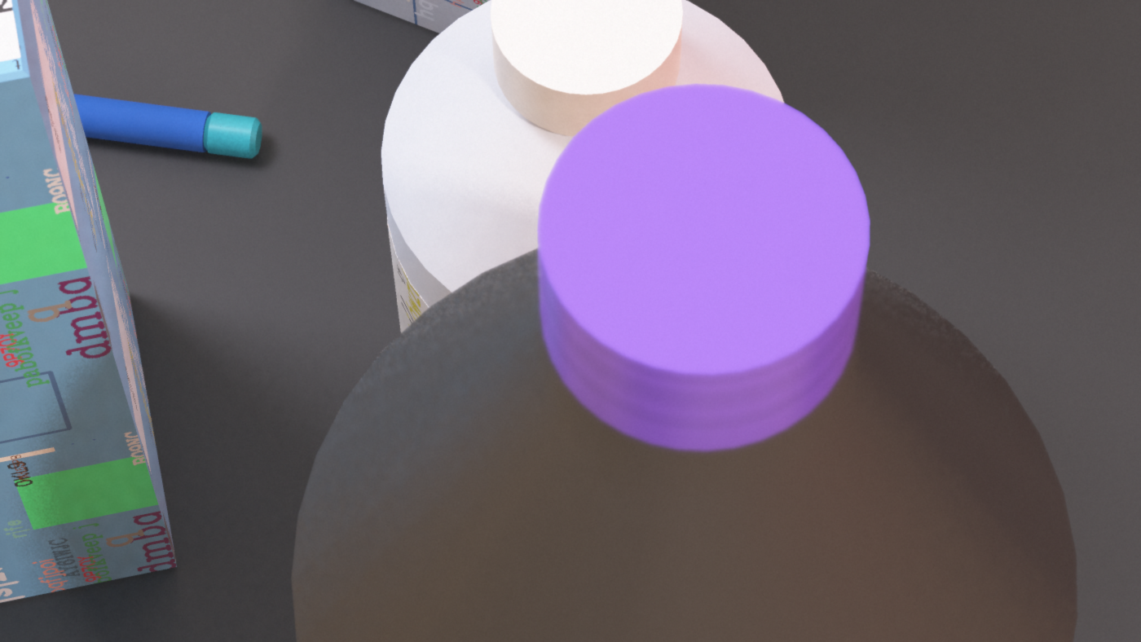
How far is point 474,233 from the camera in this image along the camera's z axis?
0.52 m

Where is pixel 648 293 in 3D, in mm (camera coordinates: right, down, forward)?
(7, -2, 287)

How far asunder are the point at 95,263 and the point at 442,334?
0.646 feet

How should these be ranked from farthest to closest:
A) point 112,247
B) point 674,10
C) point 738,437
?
point 112,247 → point 674,10 → point 738,437

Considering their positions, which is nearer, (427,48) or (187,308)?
(427,48)

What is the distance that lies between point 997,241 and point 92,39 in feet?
0.63

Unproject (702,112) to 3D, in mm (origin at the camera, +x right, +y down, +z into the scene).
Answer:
(12, -19, 296)

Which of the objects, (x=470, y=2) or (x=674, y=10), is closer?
(x=674, y=10)

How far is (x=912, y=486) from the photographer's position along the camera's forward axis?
321mm

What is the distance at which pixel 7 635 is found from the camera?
1.989 feet

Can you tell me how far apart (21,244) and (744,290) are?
0.23 m

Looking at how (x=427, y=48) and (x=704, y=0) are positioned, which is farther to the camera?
(x=704, y=0)

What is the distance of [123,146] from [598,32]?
183 millimetres

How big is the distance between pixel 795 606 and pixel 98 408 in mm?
254

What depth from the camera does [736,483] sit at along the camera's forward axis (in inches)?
11.94

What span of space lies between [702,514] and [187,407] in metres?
0.33

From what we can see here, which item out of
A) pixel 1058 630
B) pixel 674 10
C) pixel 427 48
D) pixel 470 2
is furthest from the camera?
pixel 470 2

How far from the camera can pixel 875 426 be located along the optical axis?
31.4cm

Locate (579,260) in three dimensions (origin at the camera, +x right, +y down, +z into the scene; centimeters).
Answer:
(0.1, -0.5, 28.9)

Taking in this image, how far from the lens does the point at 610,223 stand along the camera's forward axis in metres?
0.29

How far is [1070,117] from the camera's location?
65.7 cm

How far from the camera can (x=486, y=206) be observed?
520 mm

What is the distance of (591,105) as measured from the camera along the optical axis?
498mm
